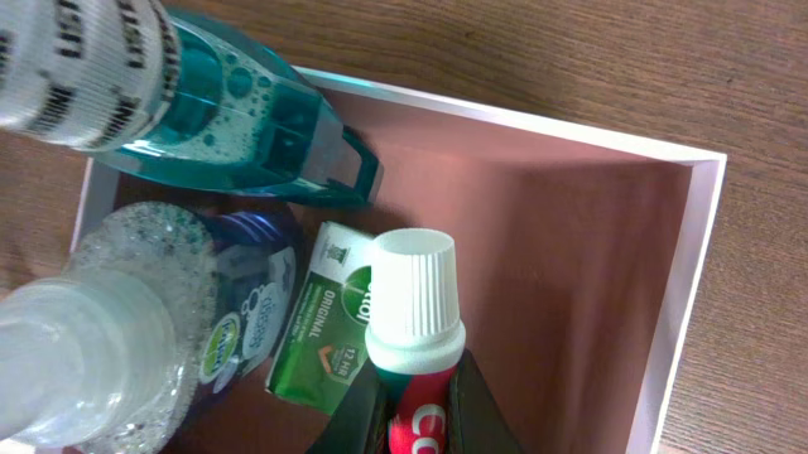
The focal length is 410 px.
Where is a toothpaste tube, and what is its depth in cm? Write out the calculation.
Location: (417, 329)
Edge pixels: (365, 341), (463, 341)
Span in pixels = 463 - 365 = 98 px
Actual span ≈ 2.0 cm
Distance = focal length * actual span / span in pixels = 410 * 2.0 / 98 = 8.4 cm
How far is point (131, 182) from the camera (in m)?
0.143
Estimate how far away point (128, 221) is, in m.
0.125
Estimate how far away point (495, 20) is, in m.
0.212
